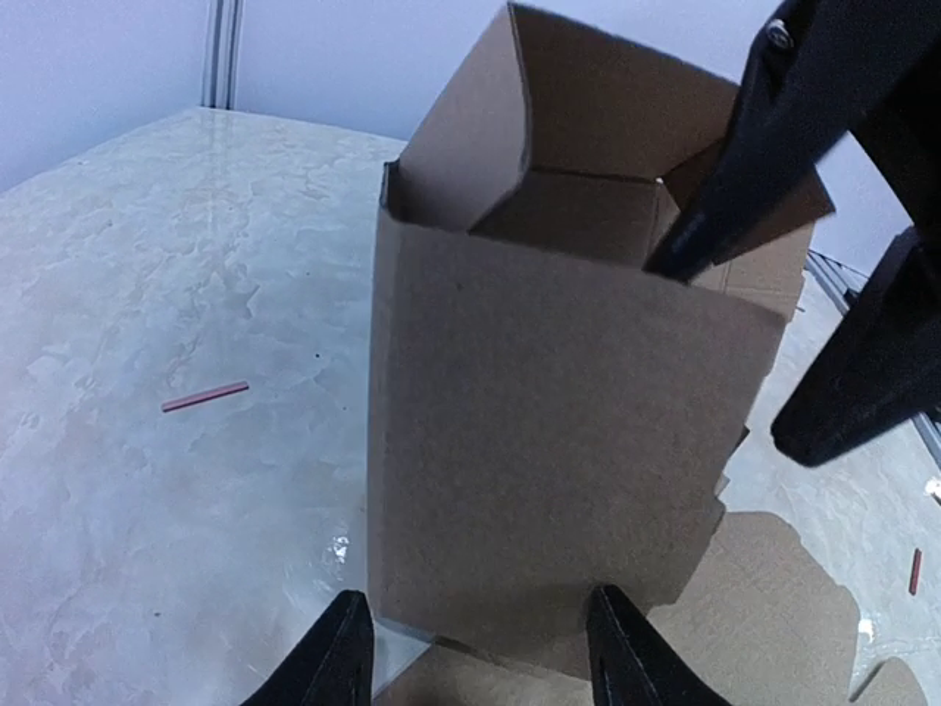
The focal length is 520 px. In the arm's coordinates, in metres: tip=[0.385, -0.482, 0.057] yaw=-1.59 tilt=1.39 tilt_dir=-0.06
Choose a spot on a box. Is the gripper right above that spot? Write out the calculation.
Box: at (563, 393)
Spot straight below the gripper: (464, 639)
Error right in the image ~ 0.004 m
Error up in the image ~ 0.013 m
Image right, in the arm's axes = (cos(yaw), sin(yaw)) = (cos(-1.59), sin(-1.59)) = (-0.019, -1.000)
Image up, in the arm's axes = (-sin(yaw), cos(yaw)) = (1.000, -0.019)
Move = error right * image right + error up * image up = 0.004 * (-0.019, -1.000) + 0.013 * (1.000, -0.019) = (0.013, -0.004) m
Goal = tip + move = (0.385, -0.482) + (0.013, -0.004) = (0.398, -0.486) m
Length of the move = sqrt(0.013**2 + (-0.004)**2) = 0.014 m
Lined up (within 0.02 m)? 0.014 < 0.02, so yes
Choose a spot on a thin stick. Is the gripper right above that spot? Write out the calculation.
Thin stick: at (233, 389)
Spot straight below the gripper: (464, 639)
Error right in the image ~ -0.087 m
Error up in the image ~ 0.095 m
Image right, in the arm's axes = (cos(yaw), sin(yaw)) = (cos(-1.59), sin(-1.59)) = (-0.019, -1.000)
Image up, in the arm's axes = (-sin(yaw), cos(yaw)) = (1.000, -0.019)
Move = error right * image right + error up * image up = -0.087 * (-0.019, -1.000) + 0.095 * (1.000, -0.019) = (0.097, 0.085) m
Goal = tip + move = (0.385, -0.482) + (0.097, 0.085) = (0.482, -0.397) m
Length of the move = sqrt(0.097**2 + 0.085**2) = 0.129 m
Lined up (within 0.02 m)? 0.129 >= 0.02, so no
